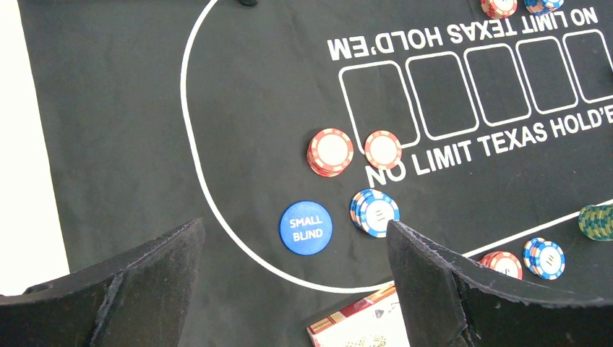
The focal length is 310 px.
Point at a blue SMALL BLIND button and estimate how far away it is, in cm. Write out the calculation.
Pixel: (305, 228)
Opposite edges: (306, 200), (306, 255)
Apparent size = 255 - 200 = 55 px
Physical size: about 4.9 cm
Depth = focal length * physical size / apparent size = 310 * 4.9 / 55 = 27.6 cm
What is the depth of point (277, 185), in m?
0.28
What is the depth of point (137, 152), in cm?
26.0
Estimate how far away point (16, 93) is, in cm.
24.5
